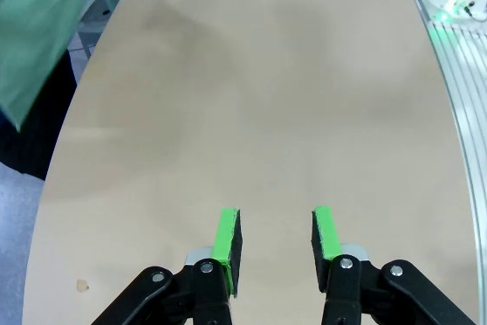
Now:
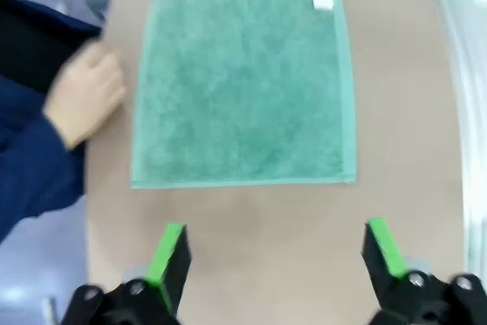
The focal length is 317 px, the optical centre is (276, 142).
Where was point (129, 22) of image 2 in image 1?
[135, 15]
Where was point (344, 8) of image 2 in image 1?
[345, 25]
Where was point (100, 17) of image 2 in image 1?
[88, 50]
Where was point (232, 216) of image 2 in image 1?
[216, 204]
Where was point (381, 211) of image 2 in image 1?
[388, 207]
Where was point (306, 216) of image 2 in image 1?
[304, 208]
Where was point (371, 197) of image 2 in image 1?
[376, 191]
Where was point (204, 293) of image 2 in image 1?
hidden
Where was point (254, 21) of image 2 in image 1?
[260, 26]
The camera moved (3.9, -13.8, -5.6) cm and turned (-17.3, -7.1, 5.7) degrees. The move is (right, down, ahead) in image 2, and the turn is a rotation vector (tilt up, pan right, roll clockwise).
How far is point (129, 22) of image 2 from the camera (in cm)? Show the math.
Same point in image 1: (135, 15)
Lens distortion: too large to triangulate
Depth ~ 51.7 cm
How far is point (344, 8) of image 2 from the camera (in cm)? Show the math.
Same point in image 1: (345, 25)
Lens distortion: too large to triangulate
Depth ~ 45.7 cm
